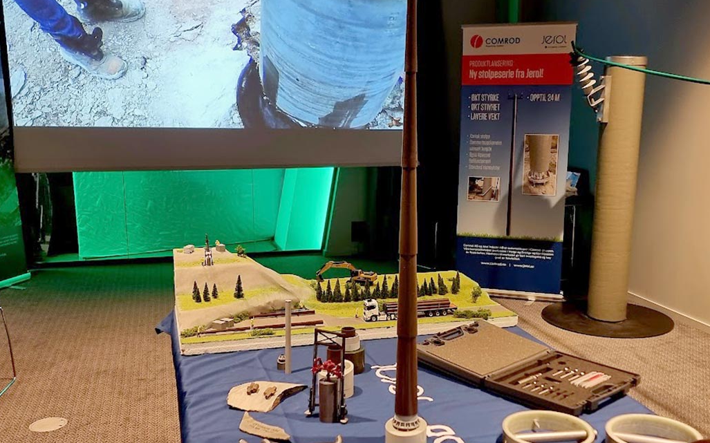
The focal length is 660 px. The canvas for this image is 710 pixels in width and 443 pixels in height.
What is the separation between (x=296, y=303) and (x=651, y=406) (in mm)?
1765

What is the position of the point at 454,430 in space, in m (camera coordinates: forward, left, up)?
(1.60, -0.24, -0.51)

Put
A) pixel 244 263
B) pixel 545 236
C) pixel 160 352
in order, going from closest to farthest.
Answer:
pixel 244 263 → pixel 160 352 → pixel 545 236

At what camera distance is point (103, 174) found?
6.01m

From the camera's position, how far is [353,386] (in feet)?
5.95

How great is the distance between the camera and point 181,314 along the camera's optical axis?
2.41 m

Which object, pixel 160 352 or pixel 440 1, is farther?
pixel 440 1

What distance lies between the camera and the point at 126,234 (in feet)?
20.2

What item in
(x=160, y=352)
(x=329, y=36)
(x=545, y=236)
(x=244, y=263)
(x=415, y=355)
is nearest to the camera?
(x=415, y=355)

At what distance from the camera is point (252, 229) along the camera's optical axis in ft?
21.7

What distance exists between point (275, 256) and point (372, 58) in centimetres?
206

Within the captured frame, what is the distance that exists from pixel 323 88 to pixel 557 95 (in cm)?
200

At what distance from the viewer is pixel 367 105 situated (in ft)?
18.6

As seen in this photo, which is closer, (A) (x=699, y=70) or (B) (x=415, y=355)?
(B) (x=415, y=355)

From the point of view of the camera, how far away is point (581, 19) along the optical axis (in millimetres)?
5326

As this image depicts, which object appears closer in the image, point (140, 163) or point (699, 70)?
point (699, 70)

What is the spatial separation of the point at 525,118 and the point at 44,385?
11.0ft

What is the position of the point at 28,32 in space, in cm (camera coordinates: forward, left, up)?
(501, 241, 140)

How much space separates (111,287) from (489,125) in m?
3.17

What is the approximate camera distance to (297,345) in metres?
2.20

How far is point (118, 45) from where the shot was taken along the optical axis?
5.10 metres

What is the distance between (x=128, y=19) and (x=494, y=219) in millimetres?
3128

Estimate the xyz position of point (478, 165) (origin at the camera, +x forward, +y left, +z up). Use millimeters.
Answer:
(4698, -887, 400)
